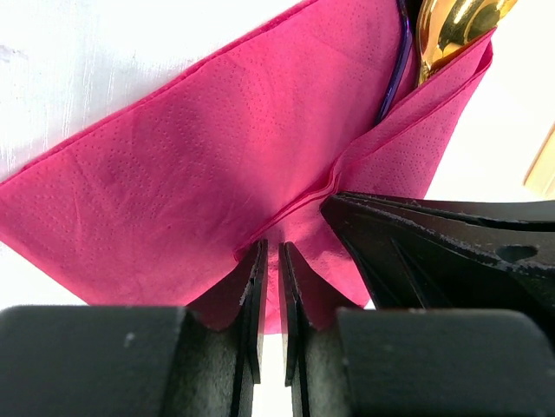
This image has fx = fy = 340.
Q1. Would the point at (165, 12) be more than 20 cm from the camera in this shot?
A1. no

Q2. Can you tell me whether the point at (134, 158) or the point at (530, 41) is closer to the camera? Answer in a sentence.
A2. That's the point at (134, 158).

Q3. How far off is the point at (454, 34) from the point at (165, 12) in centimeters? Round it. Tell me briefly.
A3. Close to 11 cm.

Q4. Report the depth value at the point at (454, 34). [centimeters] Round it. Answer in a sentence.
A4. The point at (454, 34) sits about 13 cm away.

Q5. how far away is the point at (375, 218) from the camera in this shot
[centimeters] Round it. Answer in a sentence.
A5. It's about 13 cm away.

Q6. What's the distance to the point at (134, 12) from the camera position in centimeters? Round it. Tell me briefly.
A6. About 9 cm.

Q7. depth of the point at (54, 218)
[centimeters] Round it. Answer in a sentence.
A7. I'd estimate 10 cm.

